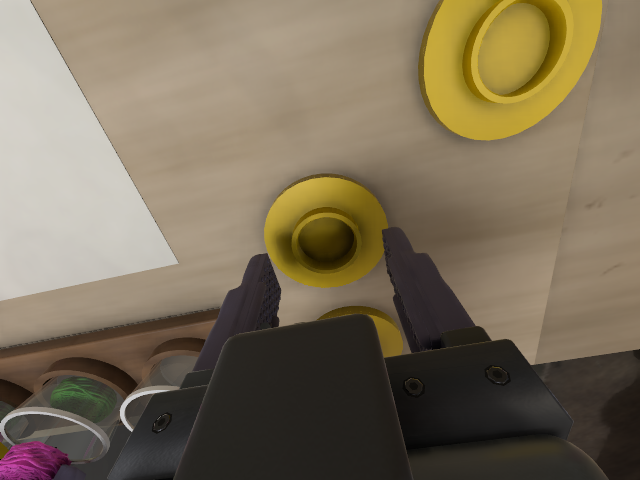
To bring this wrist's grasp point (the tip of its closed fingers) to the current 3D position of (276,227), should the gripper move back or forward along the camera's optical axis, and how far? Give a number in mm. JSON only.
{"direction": "forward", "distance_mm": 21}

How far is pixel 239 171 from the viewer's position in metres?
0.171

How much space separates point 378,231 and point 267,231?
73 millimetres

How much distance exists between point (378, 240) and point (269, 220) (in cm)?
7.3

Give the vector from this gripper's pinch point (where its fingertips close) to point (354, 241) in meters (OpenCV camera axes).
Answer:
(0.018, -0.011, 0.023)

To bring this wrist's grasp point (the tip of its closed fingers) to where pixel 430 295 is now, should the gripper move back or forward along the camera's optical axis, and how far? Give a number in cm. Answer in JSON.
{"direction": "back", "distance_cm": 6.1}

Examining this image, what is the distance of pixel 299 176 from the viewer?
0.172 m

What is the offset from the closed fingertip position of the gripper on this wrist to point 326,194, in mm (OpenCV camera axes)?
(-1, -40, 11)

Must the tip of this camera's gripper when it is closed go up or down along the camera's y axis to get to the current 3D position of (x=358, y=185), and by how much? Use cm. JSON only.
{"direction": "up", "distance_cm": 4.5}

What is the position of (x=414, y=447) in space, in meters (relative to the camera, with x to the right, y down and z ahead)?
(0.018, 0.040, 0.053)

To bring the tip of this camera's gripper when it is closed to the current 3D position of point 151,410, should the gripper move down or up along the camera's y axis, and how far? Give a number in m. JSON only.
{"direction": "down", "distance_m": 0.032}

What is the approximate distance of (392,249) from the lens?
128mm

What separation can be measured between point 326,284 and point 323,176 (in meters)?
0.079

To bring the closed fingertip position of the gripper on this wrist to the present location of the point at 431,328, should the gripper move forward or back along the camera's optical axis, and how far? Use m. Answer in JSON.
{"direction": "back", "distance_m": 0.072}

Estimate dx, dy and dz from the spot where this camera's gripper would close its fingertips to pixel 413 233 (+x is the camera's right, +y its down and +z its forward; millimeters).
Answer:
(60, -17, 34)

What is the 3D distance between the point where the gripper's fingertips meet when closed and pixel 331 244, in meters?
0.029

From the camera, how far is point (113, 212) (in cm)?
18.2

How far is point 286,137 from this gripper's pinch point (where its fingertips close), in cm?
7.6

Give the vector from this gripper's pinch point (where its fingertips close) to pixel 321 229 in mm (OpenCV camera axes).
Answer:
(-4, -19, 22)

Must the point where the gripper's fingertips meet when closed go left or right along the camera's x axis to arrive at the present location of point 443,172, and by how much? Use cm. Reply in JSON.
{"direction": "right", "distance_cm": 7.2}
